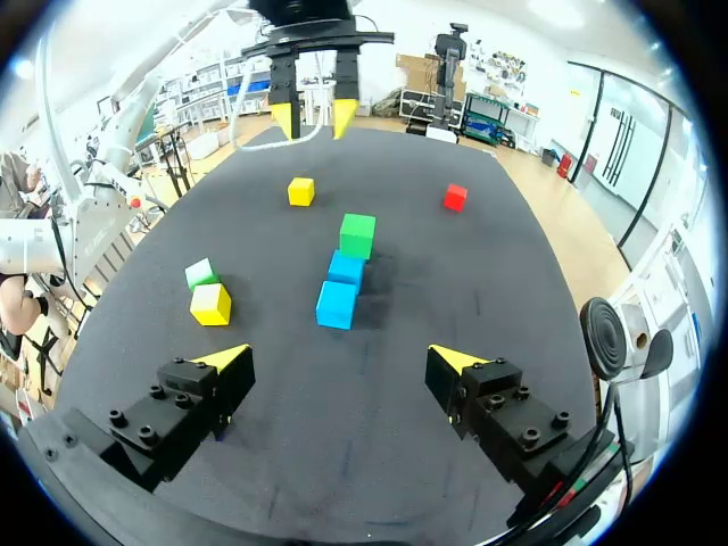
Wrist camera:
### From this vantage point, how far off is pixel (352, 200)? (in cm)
35.1 centimetres

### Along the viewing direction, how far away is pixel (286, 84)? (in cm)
15.8 centimetres

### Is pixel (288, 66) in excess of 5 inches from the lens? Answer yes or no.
yes

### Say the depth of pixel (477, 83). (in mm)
2754 millimetres

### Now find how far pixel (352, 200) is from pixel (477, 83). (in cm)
439.5 centimetres

